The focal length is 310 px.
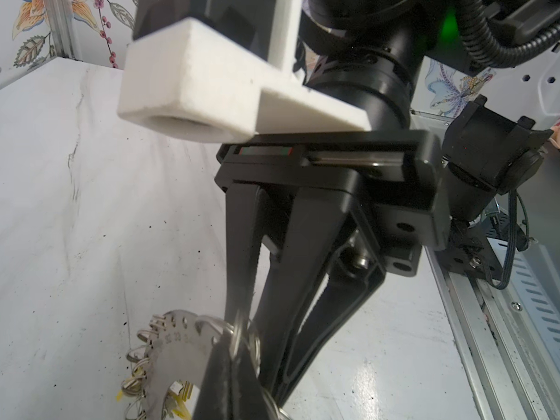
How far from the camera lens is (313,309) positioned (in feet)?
0.488

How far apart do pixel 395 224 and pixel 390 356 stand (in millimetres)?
221

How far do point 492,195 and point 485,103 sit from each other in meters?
0.106

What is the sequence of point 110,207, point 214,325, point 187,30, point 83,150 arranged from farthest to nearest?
point 83,150 > point 110,207 > point 214,325 > point 187,30

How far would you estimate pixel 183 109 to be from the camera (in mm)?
68

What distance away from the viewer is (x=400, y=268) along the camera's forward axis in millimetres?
156

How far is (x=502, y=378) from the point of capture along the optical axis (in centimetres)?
33.2

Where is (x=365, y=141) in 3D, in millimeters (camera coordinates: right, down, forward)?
(31, -25, 123)

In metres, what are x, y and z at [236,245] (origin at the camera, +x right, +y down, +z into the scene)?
(-0.020, 0.014, 0.136)

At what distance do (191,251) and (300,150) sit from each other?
0.241m

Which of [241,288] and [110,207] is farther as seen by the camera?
[110,207]

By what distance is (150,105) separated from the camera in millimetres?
71

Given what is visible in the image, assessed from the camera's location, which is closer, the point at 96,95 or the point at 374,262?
the point at 374,262

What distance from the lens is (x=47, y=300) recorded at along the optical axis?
0.265 meters

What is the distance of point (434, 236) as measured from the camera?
136 mm

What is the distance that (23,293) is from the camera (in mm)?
263

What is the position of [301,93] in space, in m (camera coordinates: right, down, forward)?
(0.006, -0.034, 0.096)

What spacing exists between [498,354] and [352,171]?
32.3 cm

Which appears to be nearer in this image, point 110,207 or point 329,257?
point 329,257

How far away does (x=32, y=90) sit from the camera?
1.591 feet

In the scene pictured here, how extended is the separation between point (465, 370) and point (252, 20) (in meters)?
0.356

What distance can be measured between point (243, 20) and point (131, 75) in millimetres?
33

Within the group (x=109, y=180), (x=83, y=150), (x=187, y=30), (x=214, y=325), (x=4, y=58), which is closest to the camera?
(x=187, y=30)
